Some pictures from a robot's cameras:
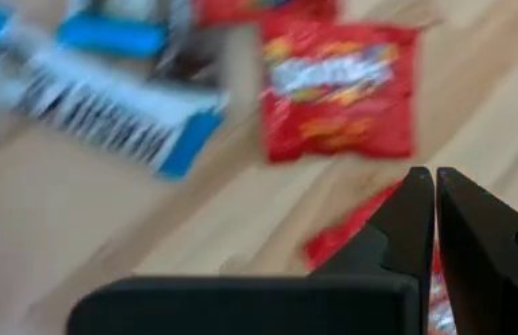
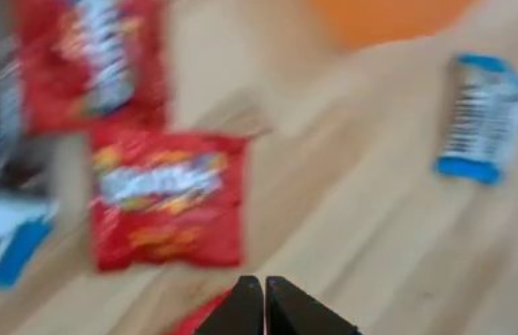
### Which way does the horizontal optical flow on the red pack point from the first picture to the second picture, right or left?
left

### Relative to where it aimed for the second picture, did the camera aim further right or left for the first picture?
left

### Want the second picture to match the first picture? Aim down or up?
down

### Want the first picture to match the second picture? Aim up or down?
up

